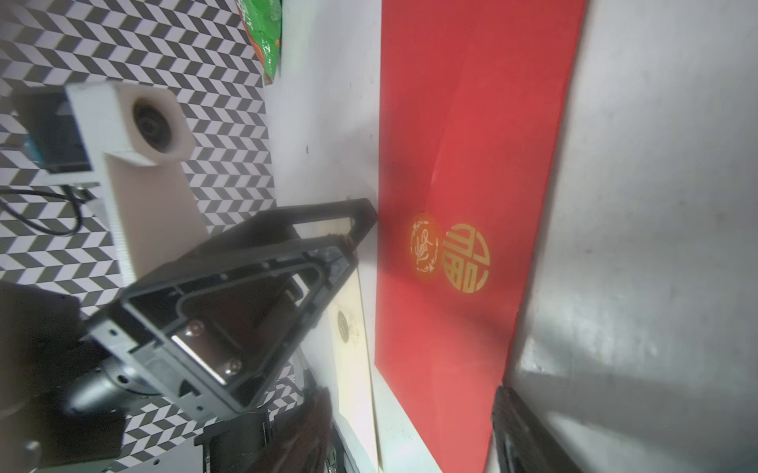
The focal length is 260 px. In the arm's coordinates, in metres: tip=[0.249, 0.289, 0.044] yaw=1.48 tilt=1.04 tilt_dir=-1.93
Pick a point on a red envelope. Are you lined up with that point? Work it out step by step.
Red envelope: at (477, 60)
Spot straight below the gripper: (466, 365)
Offset right in the image ~ -0.002 m
Offset up in the image ~ 0.108 m
Image right, in the arm's axes = (cos(yaw), sin(yaw)) = (cos(1.48), sin(1.48)) = (0.091, 0.996)
Image up, in the arm's axes = (-sin(yaw), cos(yaw)) = (-0.996, 0.091)
Move = offset right * image right + offset up * image up = -0.002 * (0.091, 0.996) + 0.108 * (-0.996, 0.091) = (-0.108, 0.008) m
New position = tip + move = (0.249, 0.289) + (-0.108, 0.008) = (0.141, 0.297) m
Distance to move = sqrt((-0.108)**2 + 0.008**2) = 0.108 m
Lined up (within 0.02 m)? 0.108 >= 0.02, so no
